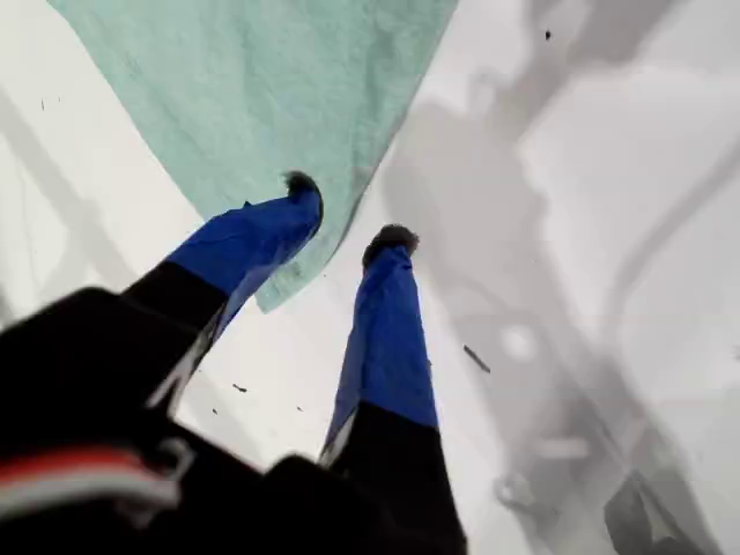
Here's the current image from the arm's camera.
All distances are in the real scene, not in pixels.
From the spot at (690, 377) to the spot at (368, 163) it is fifteen centimetres.
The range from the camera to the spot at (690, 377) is twenty-one centimetres.
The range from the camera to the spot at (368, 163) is twenty-six centimetres.
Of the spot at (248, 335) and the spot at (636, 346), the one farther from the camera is the spot at (248, 335).
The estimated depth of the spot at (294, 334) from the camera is thirty-one centimetres.
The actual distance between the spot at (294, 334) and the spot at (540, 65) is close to eighteen centimetres.
